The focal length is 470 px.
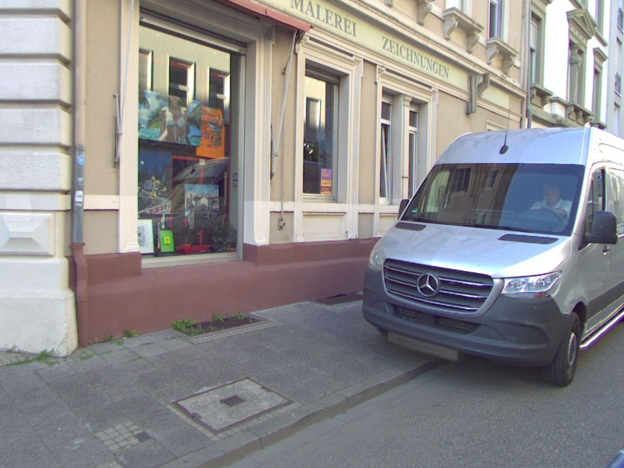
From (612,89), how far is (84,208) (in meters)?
24.6

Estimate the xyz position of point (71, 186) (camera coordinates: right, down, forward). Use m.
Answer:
(-2.41, -0.46, 4.48)

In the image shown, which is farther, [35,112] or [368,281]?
[368,281]

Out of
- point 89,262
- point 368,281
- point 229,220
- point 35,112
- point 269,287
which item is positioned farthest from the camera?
point 229,220

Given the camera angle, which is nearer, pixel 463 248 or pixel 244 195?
pixel 463 248

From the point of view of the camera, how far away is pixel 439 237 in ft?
16.0

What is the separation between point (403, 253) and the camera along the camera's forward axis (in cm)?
487

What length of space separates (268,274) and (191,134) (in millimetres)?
2143

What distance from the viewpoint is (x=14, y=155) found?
4.22m

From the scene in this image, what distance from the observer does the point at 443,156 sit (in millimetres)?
6196

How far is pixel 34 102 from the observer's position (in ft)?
13.9

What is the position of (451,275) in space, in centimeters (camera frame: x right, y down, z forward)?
(124, 36, 446)

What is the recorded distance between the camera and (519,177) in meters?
6.38

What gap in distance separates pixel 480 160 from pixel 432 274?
181 centimetres

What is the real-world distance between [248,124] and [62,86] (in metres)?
2.73

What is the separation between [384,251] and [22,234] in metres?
3.60

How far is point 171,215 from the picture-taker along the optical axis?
6.24 meters

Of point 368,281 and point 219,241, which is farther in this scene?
point 219,241

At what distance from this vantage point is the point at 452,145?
6.25 metres

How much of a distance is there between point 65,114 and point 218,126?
2.63 metres

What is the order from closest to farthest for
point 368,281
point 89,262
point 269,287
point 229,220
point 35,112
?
point 35,112 < point 89,262 < point 368,281 < point 269,287 < point 229,220

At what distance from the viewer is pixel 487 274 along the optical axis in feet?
14.4

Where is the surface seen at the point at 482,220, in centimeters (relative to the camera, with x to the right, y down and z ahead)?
(175, -14, 514)
